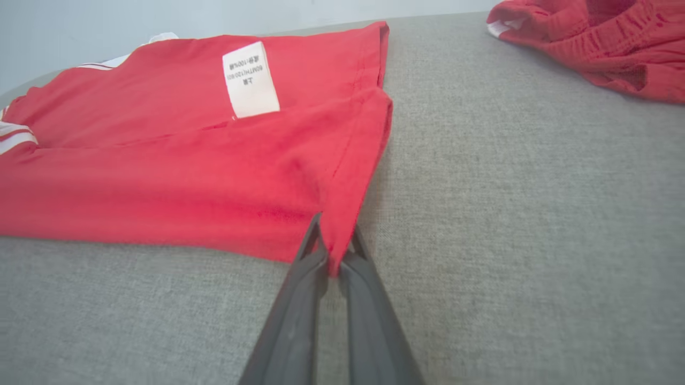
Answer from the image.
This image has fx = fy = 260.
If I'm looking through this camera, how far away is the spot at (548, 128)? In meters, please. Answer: 0.146 meters
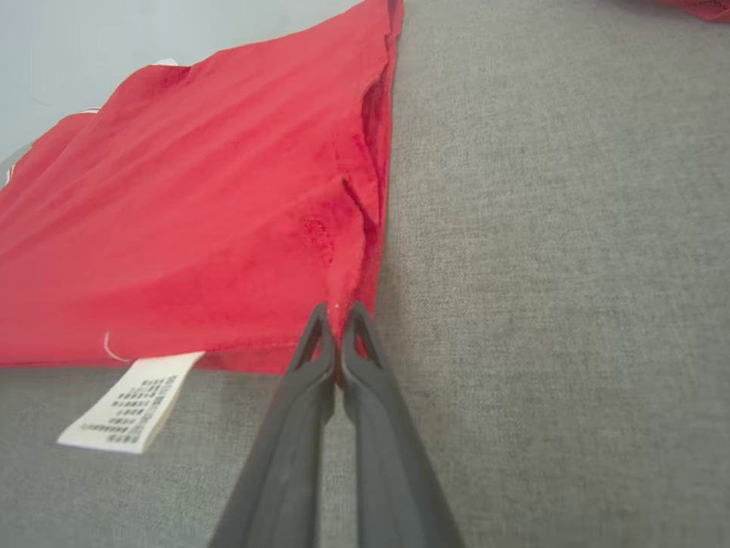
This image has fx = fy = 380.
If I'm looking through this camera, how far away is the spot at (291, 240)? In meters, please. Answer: 0.160 meters
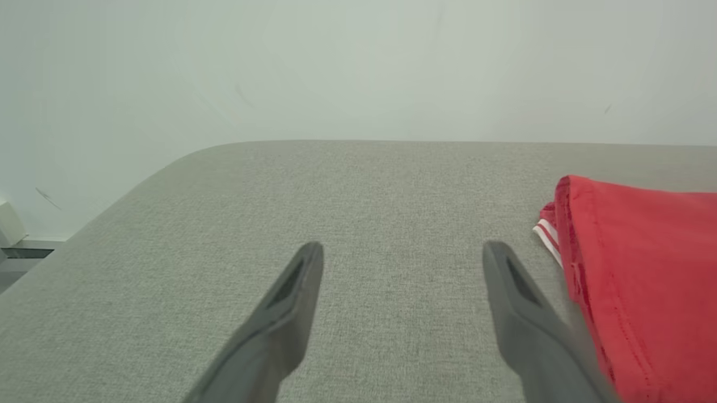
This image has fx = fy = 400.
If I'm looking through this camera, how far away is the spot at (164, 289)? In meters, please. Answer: 0.273 meters
